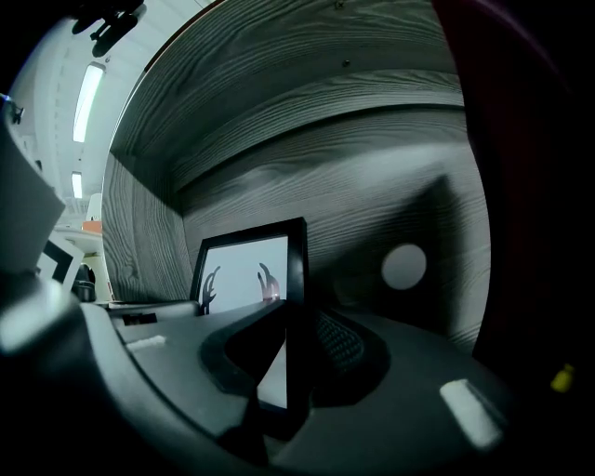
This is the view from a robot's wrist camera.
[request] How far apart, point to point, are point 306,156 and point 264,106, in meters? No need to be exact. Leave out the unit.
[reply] 0.08
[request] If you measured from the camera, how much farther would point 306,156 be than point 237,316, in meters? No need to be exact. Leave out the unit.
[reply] 0.07
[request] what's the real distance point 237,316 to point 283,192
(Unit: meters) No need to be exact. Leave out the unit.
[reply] 0.12
